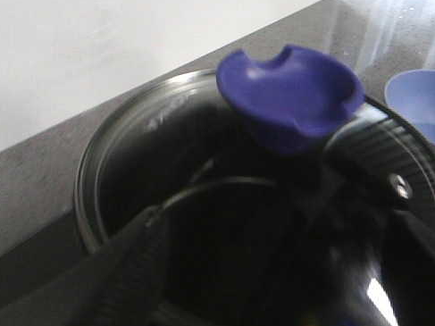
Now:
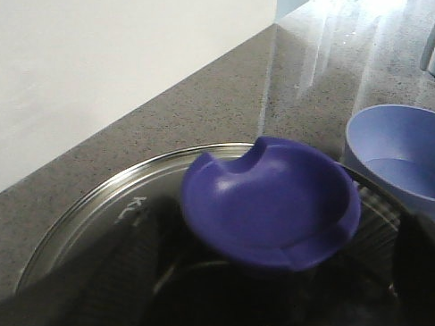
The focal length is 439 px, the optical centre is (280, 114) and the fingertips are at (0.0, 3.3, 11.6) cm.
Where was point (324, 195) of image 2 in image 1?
[335, 91]
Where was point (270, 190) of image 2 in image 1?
[290, 84]
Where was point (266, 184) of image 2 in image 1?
[288, 80]
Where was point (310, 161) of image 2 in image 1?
[327, 66]
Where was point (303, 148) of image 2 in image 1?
[323, 57]
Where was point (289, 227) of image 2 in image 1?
[301, 110]
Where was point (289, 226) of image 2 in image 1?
[301, 109]
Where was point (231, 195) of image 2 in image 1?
[258, 82]
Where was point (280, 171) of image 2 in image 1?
[301, 73]
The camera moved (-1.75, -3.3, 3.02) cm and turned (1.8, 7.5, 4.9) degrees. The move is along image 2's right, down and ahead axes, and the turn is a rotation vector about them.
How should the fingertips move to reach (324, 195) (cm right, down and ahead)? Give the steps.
Same point in image 1: (335, 91)
Lens distortion: small
Corrected for the turn = (335, 91) rotated by (-1.8, -7.5, -4.9) degrees = (276, 103)
Shift in y = 103 - 195 = -92 px
Pixels from centre = 103 - 114 = -11 px
Depth = (focal length * move down - pixels from centre * move ahead) / shift = (439 * (-3.3) - (-11) * 3.02) / (-92) = (-1448.7 - (-33.22)) / (-92) = -1415.48 / (-92) = 15.4 cm
Right of the camera = (x - centre x) * depth / focal length = (324 - 280) * 15.4 / 439 = 1.5 cm
Down from the camera = (y - centre y) * depth / focal length = (195 - 114) * 15.4 / 439 = 2.8 cm
From the fingertips = (right, down, depth) - fingertips = (1.5, 2.8, 15.4) - (0.0, 3.3, 11.6) = (1.5, -0.5, 3.8) cm
Is that point where the fingertips would close? no
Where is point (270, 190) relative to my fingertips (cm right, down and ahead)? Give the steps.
Same point in image 1: (290, 84)
Lens distortion: small
Corrected for the turn = (290, 84) rotated by (-1.8, -7.5, -4.9) degrees = (230, 99)
Shift in y = 99 - 190 = -91 px
Pixels from centre = 99 - 114 = -15 px
Depth = (focal length * move down - pixels from centre * move ahead) / shift = (439 * (-3.3) - (-15) * 3.02) / (-91) = (-1448.7 - (-45.3)) / (-91) = -1403.4 / (-91) = 15.4 cm
Right of the camera = (x - centre x) * depth / focal length = (270 - 280) * 15.4 / 439 = -0.4 cm
Down from the camera = (y - centre y) * depth / focal length = (190 - 114) * 15.4 / 439 = 2.7 cm
From the fingertips = (right, down, depth) - fingertips = (-0.4, 2.7, 15.4) - (0.0, 3.3, 11.6) = (-0.4, -0.6, 3.8) cm
Is that point where the fingertips would close? no
